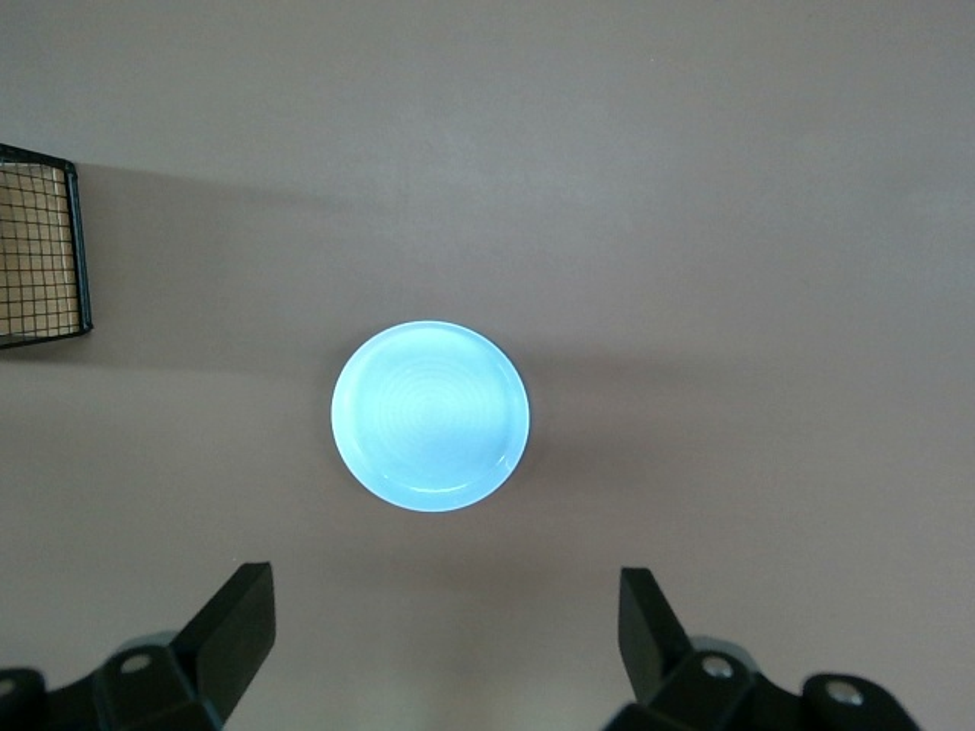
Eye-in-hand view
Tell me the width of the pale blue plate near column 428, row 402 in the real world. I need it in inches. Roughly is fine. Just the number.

7

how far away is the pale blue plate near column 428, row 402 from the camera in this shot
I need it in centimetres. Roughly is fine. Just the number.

57

